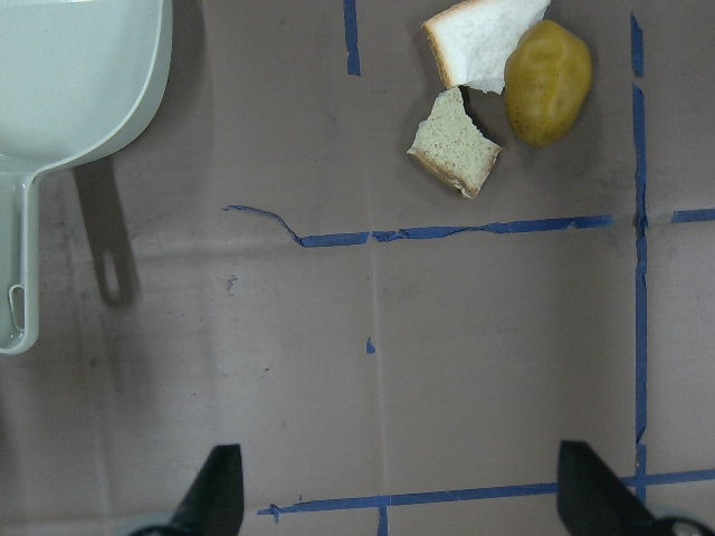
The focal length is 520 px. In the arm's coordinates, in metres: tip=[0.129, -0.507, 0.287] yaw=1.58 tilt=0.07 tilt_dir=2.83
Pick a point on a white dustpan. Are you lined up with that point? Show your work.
White dustpan: pixel (83, 64)
Going straight down, the gripper lands at: (367, 319)
Gap right in the image ≈ -0.230 m
Gap up in the image ≈ 0.219 m
Image right, in the arm's axes = (cos(yaw), sin(yaw)) = (cos(1.58), sin(1.58)) = (-0.009, 1.000)
Image up, in the arm's axes = (-sin(yaw), cos(yaw)) = (-1.000, -0.009)
Move = gap right · image right + gap up · image up = -0.230 · (-0.009, 1.000) + 0.219 · (-1.000, -0.009) = (-0.217, -0.232) m
New position = tip + move = (0.129, -0.507) + (-0.217, -0.232) = (-0.088, -0.739) m
Length of the move = √((-0.217)² + (-0.232)²) = 0.318 m
Lined up (within 0.02 m)? 0.318 ≥ 0.02, so no
